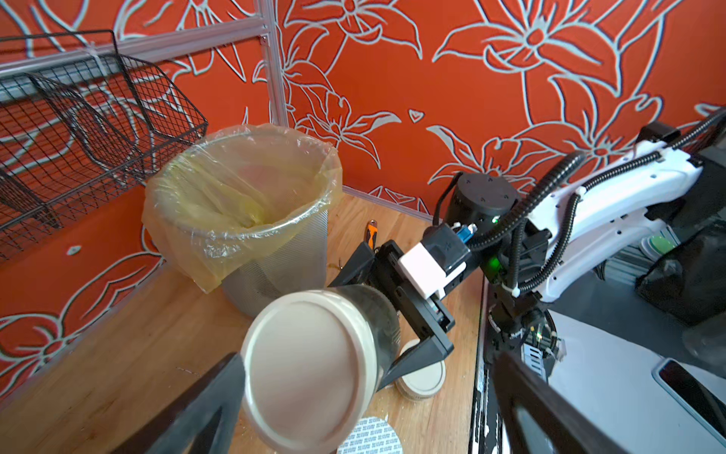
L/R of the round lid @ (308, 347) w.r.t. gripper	left
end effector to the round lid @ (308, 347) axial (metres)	0.020
